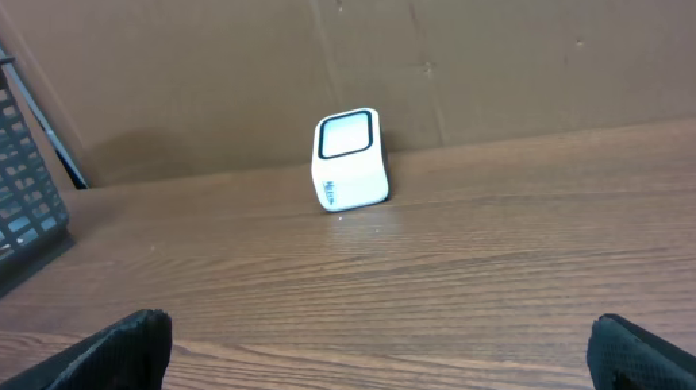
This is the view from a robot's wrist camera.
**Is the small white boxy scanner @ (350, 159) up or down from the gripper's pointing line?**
Move the gripper down.

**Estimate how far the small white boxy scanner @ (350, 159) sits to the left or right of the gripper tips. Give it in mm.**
40 millimetres left, approximately.

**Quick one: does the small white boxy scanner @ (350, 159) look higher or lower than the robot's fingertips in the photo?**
In the photo, the small white boxy scanner @ (350, 159) appears higher than the robot's fingertips.

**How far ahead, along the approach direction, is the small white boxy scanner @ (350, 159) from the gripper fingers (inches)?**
I'd say 16.5 inches.

